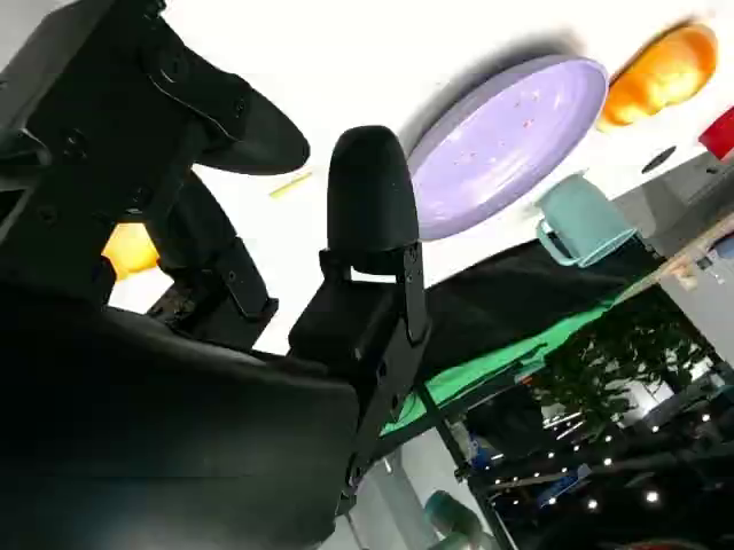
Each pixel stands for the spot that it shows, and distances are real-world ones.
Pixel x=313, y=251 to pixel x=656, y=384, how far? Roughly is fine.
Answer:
My estimate is 4.9 metres.
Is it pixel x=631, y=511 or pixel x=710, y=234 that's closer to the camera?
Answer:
The closer one is pixel x=710, y=234.
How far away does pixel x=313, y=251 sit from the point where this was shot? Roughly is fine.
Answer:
I'd estimate 0.4 metres.
